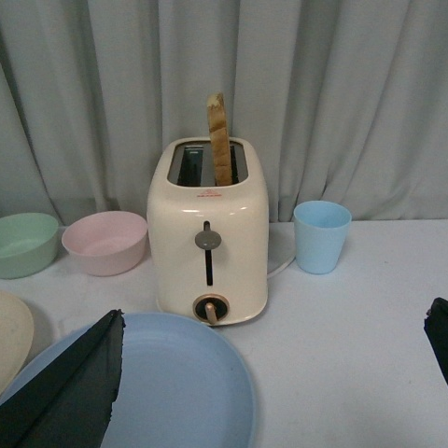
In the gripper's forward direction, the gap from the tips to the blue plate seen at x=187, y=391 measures 0.16 m.
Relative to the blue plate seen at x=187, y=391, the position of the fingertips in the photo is higher.
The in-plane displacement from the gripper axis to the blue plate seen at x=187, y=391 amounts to 0.05 m left and 0.25 m down.
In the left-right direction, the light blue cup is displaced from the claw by 0.10 m right.
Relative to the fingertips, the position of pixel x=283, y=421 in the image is lower.
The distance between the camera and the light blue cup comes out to 0.47 m.
